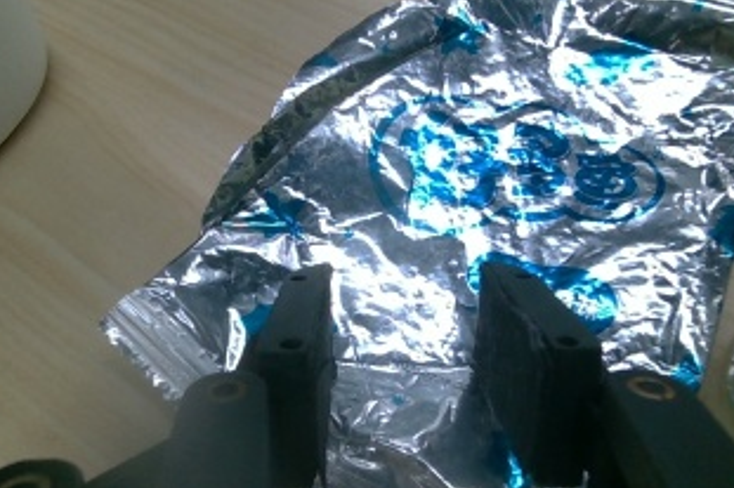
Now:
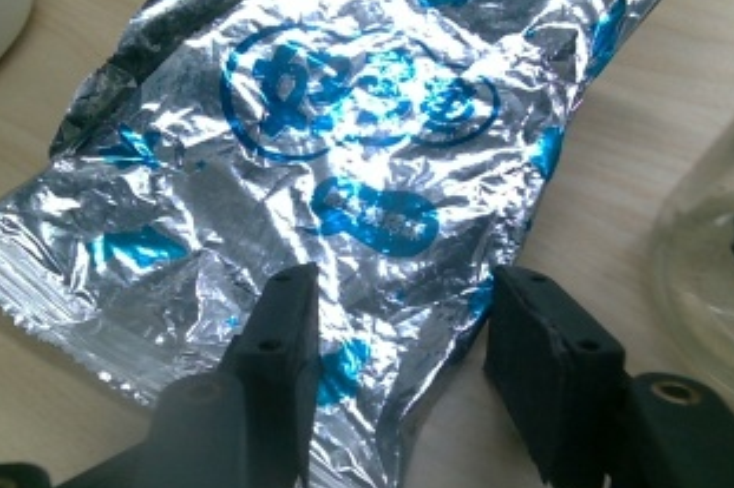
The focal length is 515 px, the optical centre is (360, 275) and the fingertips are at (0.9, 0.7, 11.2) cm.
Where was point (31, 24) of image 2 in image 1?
[43, 98]
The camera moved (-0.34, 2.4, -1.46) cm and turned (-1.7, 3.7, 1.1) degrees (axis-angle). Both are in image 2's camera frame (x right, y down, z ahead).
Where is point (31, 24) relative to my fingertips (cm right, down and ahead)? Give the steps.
Same point in image 1: (43, 98)
Lens distortion: small
Corrected for the turn = (43, 98) rotated by (1.7, -3.7, -1.1) degrees = (-12, 79)
Disparity in y = 79 - 24 = 55 px
Pixels from centre = 79 - 275 = -196 px
Depth = (focal length * move down - pixels from centre * move ahead) / disparity = (515 * 2.4 - (-196) * (-1.46)) / 55 = (1236 - 286.16) / 55 = 949.84 / 55 = 17.3 cm
Right of the camera: about -11.2 cm
Down from the camera: about -8.5 cm
Offset = (right, down, depth) - fingertips = (-11.2, -8.5, 17.3) - (0.9, 0.7, 11.2) = (-12.1, -9.2, 6.1) cm
Is that point where the fingertips would close? no
